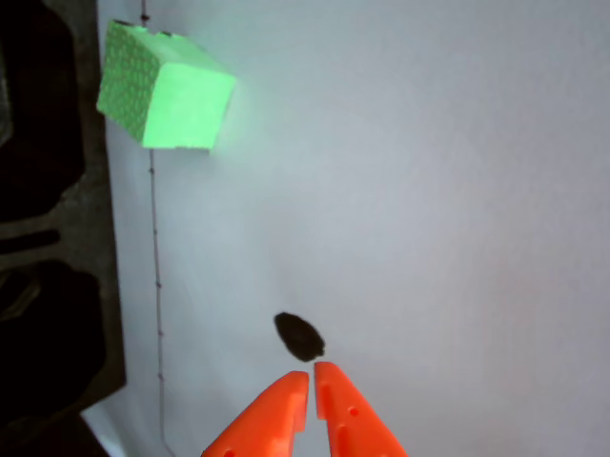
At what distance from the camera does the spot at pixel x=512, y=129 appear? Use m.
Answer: 0.081 m
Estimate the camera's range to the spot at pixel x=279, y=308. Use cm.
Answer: 14.1 cm
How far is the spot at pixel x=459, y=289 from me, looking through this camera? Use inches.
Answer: 3.8 in
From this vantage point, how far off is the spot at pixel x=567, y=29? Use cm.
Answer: 7.1 cm
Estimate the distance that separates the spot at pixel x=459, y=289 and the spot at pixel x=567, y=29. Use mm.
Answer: 68 mm
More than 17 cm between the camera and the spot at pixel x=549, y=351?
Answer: No
